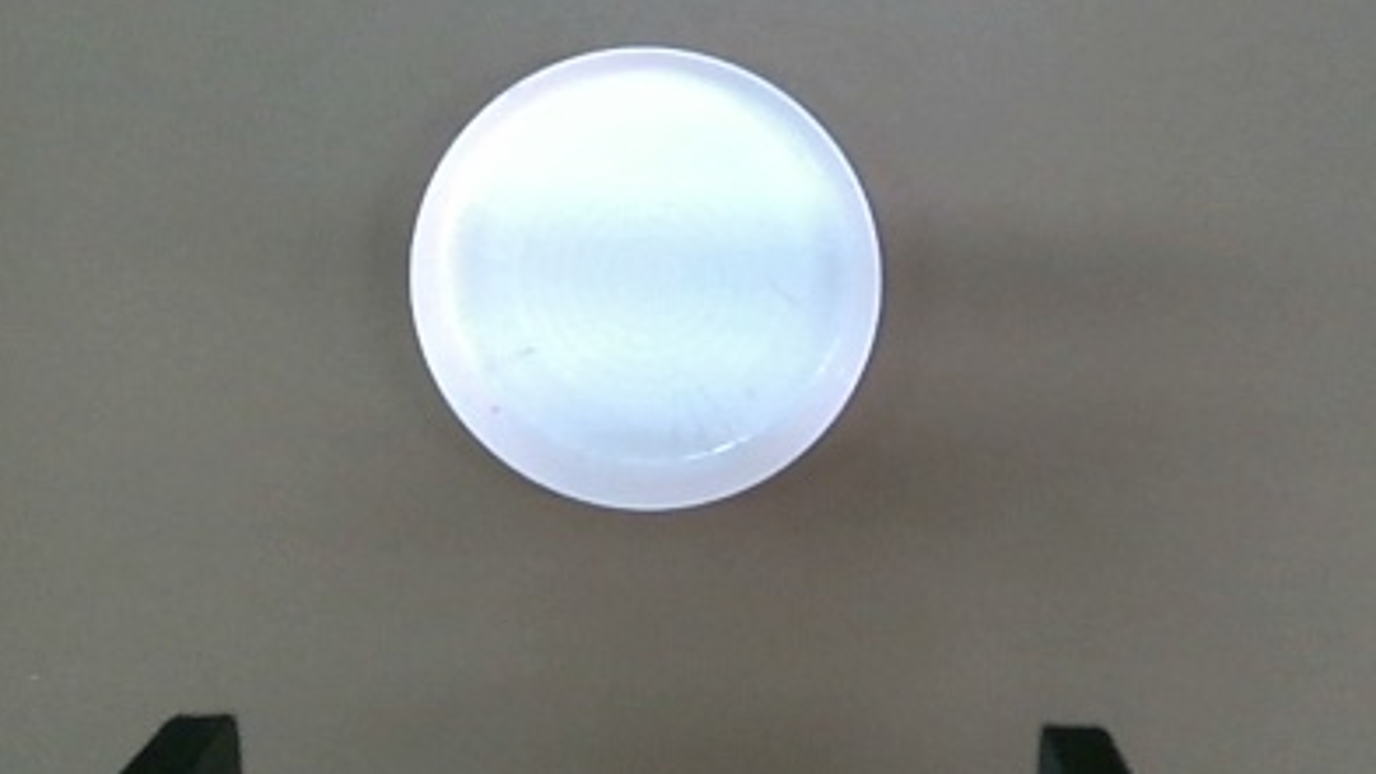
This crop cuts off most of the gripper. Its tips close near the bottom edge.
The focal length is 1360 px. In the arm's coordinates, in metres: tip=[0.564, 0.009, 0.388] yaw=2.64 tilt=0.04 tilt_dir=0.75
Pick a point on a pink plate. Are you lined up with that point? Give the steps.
Pink plate: at (645, 281)
Going straight down, the gripper lands at: (715, 269)
Offset right in the image ~ -0.027 m
Offset up in the image ~ -0.005 m
Image right, in the arm's axes = (cos(yaw), sin(yaw)) = (cos(2.64), sin(2.64)) = (-0.877, 0.481)
Image up, in the arm's axes = (-sin(yaw), cos(yaw)) = (-0.481, -0.877)
Move = offset right * image right + offset up * image up = -0.027 * (-0.877, 0.481) + (-0.005) * (-0.481, -0.877) = (0.026, -0.009) m
Goal = tip + move = (0.564, 0.009) + (0.026, -0.009) = (0.590, 0.000) m
Distance to move = sqrt(0.026**2 + (-0.009)**2) = 0.028 m
Lined up (within 0.02 m)? 0.028 >= 0.02, so no
